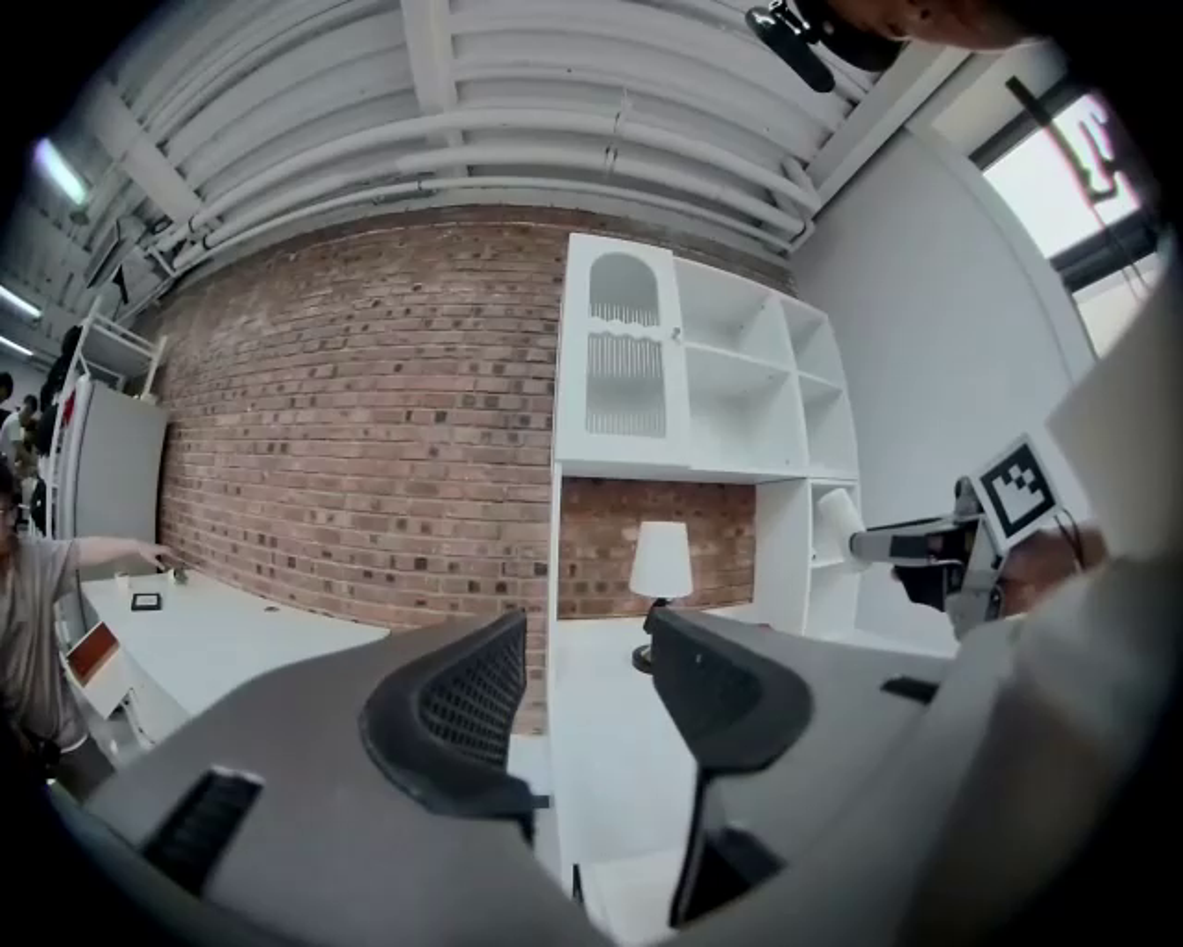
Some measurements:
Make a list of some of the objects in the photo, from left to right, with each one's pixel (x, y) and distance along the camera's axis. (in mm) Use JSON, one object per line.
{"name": "white cabinet", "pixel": [623, 394], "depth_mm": 602}
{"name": "white table lamp", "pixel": [662, 565], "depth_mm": 624}

